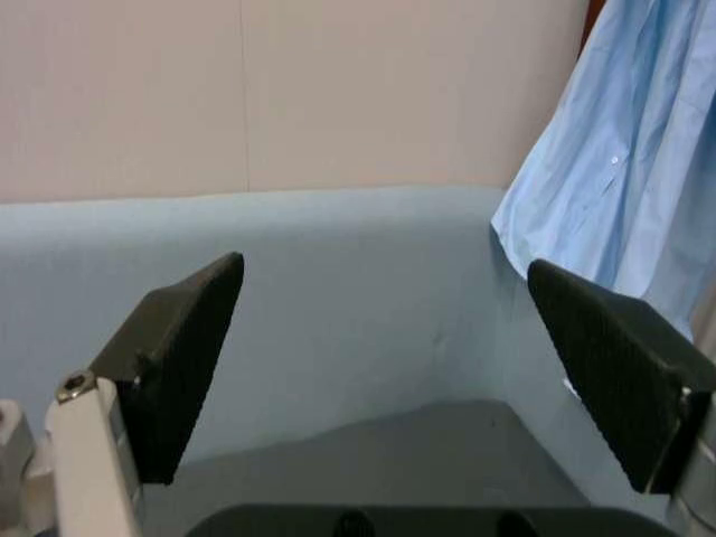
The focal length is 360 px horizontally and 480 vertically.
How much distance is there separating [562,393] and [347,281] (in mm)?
468

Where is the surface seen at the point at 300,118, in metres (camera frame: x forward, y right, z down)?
(0.745, -0.111, -0.234)

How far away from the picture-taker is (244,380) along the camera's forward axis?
72.1 centimetres

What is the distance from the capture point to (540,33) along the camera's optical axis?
81.7 centimetres

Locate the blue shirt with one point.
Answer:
(627,191)

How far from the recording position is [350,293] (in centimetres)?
75.0

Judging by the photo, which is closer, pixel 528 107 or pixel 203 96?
pixel 203 96

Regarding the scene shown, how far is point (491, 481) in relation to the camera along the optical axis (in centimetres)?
69.5

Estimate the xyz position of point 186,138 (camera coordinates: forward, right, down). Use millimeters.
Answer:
(701, -325, -191)

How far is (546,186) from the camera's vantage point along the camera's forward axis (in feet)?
2.495

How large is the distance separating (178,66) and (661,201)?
838mm

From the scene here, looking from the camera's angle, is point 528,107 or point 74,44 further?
point 528,107

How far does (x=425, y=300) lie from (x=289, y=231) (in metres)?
0.318

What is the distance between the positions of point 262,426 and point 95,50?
597mm

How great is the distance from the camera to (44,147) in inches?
25.43

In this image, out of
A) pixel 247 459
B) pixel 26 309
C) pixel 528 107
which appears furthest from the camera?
pixel 528 107

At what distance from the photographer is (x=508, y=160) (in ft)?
2.945

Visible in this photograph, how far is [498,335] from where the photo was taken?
2.854 feet
